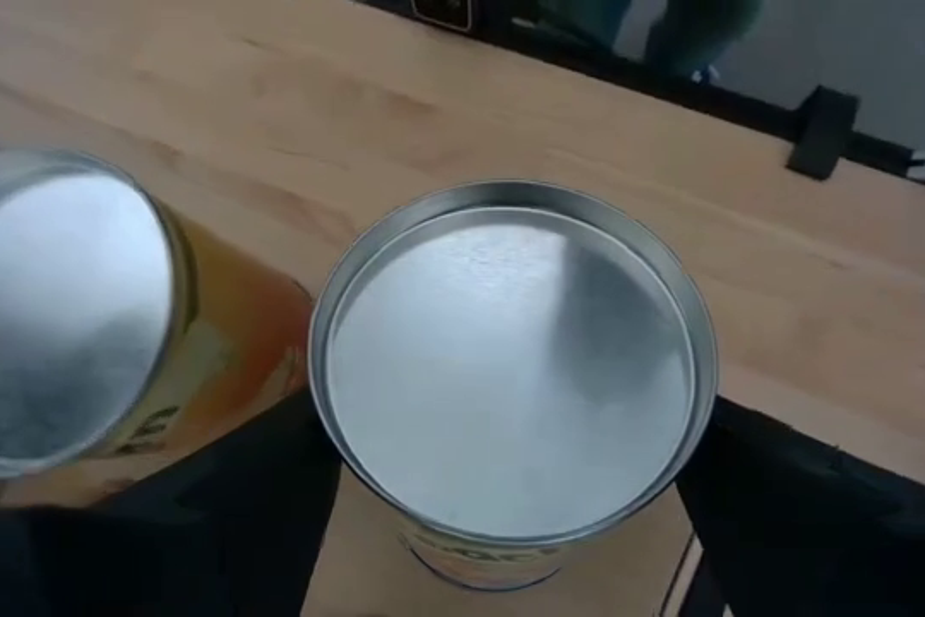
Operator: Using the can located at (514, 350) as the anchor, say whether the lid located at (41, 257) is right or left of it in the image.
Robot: left
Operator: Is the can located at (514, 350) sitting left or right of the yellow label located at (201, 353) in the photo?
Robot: right
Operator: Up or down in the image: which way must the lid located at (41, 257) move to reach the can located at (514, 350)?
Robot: down
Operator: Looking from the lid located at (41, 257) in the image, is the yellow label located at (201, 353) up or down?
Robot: down
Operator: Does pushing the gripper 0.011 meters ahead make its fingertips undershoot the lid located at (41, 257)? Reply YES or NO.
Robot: YES
